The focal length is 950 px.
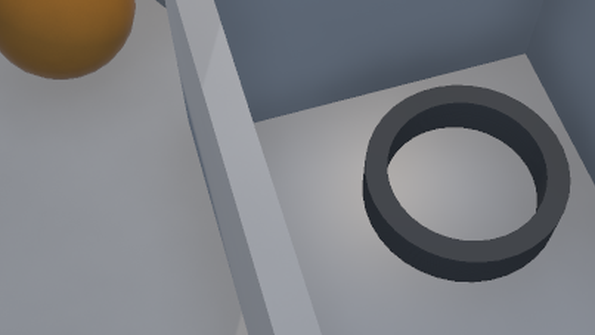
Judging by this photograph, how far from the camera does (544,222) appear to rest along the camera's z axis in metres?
0.450

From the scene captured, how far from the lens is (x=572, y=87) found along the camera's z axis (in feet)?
1.580

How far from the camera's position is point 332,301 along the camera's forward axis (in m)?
0.457

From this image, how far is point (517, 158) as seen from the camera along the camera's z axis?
49.4 cm

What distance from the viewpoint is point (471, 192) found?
485 mm

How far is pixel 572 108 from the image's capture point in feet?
1.601

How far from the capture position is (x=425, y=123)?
0.493 m

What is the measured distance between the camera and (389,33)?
18.52 inches

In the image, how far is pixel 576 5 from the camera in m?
0.453
